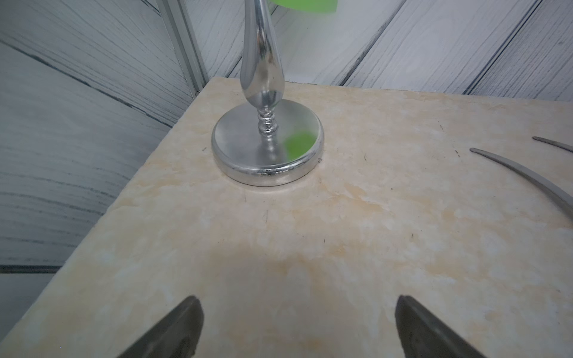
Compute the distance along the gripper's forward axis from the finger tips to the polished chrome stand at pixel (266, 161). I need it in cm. 14.0
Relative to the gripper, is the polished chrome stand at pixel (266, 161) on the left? Yes
